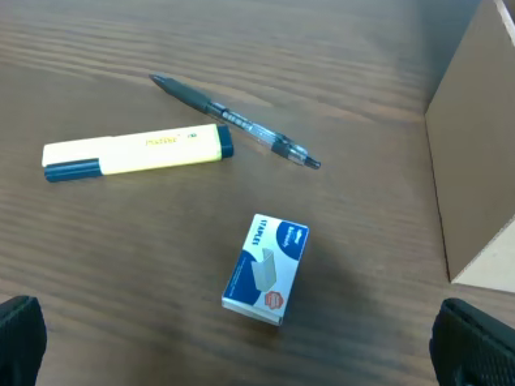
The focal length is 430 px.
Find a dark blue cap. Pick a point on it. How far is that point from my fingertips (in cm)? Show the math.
Where the fingertips would meet: at (230, 321), depth ≈ 9.5 cm
Dark blue cap: at (77, 170), depth ≈ 25.6 cm
Ahead = object depth − fingertip depth = 25.6 − 9.5 = 16.1 cm
Right of the fingertips ≈ -9.5 cm
Down from the fingertips ≈ -3.4 cm
Distance = √(ahead² + right² + down²) = √(16.1² + (-9.5)² + (-3.4)²) = 19.0 cm
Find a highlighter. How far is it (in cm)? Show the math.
Pixel: (189, 145)
Edges: (42, 164), (231, 140)
Size in the image = √((231 − 42)² + (164 − 140)²) = 191 px
True size ≈ 11.6 cm
Distance from the camera = focal length × true size ÷ size in the image = 430 × 11.6 ÷ 191 = 26.1 cm
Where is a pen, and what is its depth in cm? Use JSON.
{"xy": [282, 145], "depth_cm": 27.9}
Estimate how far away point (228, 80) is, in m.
0.33
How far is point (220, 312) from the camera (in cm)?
21.5
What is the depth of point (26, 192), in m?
0.26
